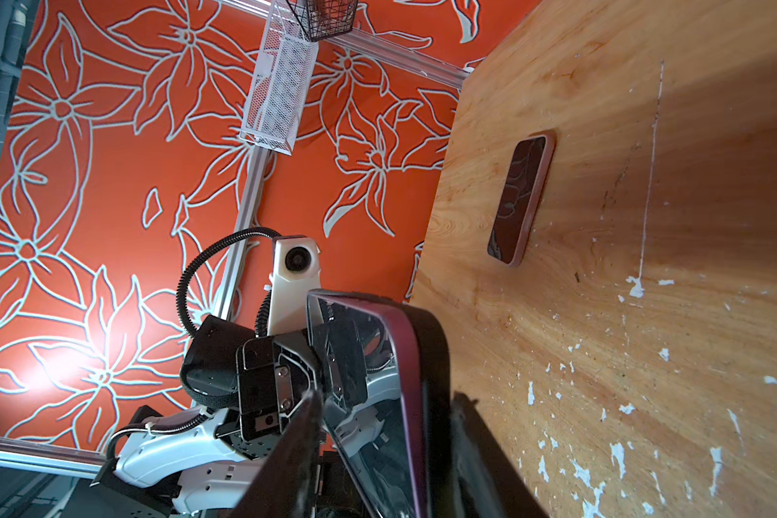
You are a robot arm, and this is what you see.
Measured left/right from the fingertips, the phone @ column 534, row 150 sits 18cm to the right.
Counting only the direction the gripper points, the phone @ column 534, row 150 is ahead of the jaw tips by 32cm.
